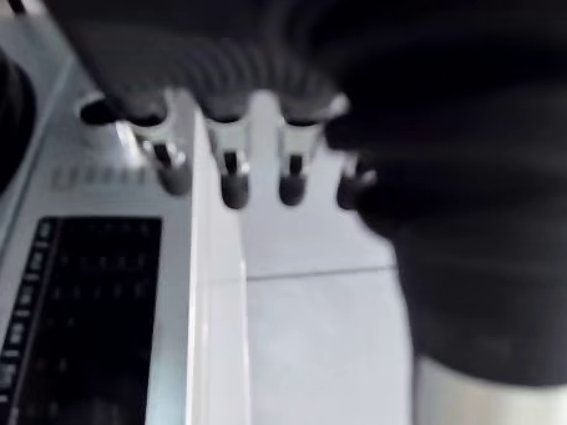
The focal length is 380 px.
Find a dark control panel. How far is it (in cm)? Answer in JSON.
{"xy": [72, 333], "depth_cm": 23.2}
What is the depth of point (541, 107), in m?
0.043
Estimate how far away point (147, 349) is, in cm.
23.0
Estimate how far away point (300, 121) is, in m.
0.134
